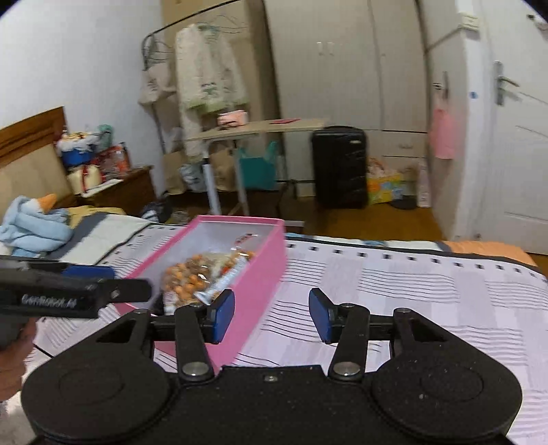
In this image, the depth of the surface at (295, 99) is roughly 153 centimeters.
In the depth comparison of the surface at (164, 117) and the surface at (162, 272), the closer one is the surface at (162, 272).
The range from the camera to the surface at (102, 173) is 119 centimeters.
